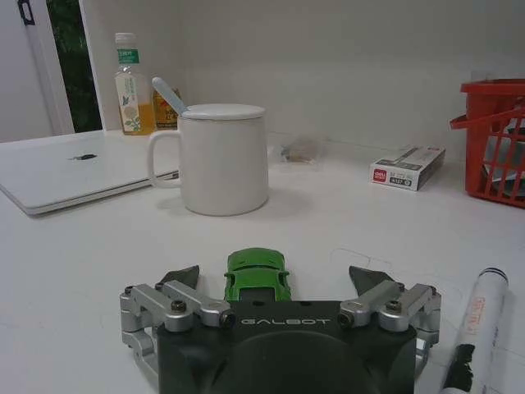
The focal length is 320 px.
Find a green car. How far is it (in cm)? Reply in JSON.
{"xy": [256, 275], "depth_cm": 17.9}
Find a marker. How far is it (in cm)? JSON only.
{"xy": [469, 369], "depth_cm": 13.1}
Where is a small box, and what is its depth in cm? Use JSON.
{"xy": [405, 170], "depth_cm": 36.8}
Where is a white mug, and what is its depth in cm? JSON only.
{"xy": [223, 156], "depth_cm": 28.8}
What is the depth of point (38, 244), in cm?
26.2
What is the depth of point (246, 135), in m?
0.29
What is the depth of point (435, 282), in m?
0.21
